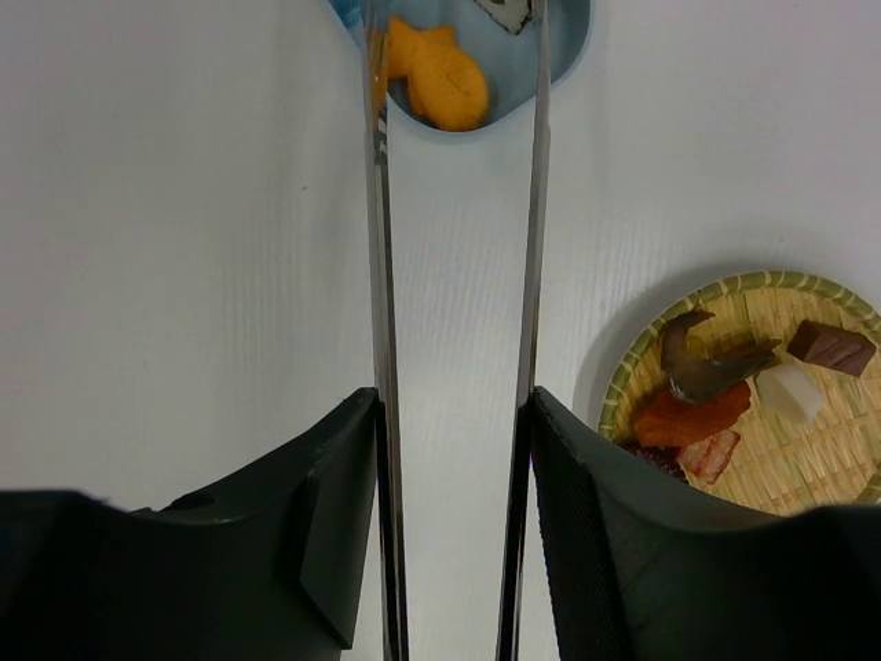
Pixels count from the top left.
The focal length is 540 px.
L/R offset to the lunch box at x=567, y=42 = Right by 5.7 cm.
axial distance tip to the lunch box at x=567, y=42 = 19.9 cm.
